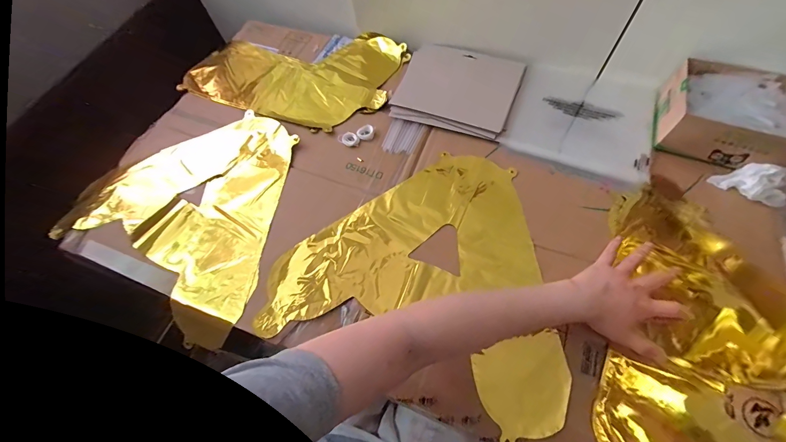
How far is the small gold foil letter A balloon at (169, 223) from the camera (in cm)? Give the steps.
Endpoints: (298, 136), (170, 298)
Real size ≈ 33.6 cm
Apparent size = √((298 − 170)² + (298 − 136)²) = 206 px
Focal length ≈ 340 px
Distance = focal length × real size ÷ apparent size = 340 × 33.6 ÷ 206 = 55.5 cm
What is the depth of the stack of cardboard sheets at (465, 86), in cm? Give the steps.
Endpoints: (402, 77), (513, 103)
Real size ≈ 19.8 cm
Apparent size = √((513 − 402)² + (103 − 77)²) = 114 px
Distance = focal length × real size ÷ apparent size = 340 × 19.8 ÷ 114 = 59.1 cm
